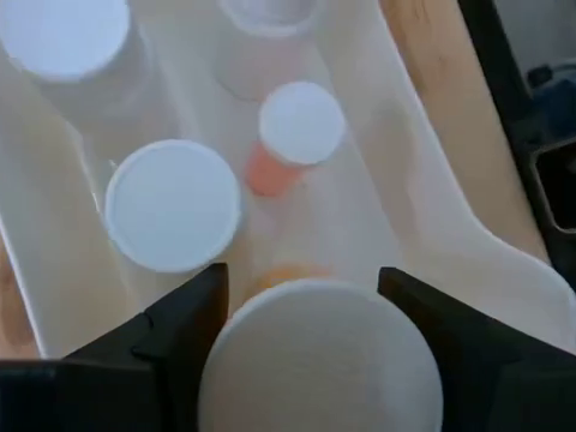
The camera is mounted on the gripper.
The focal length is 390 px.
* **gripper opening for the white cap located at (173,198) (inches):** 1.4
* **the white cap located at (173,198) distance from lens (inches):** 4.0
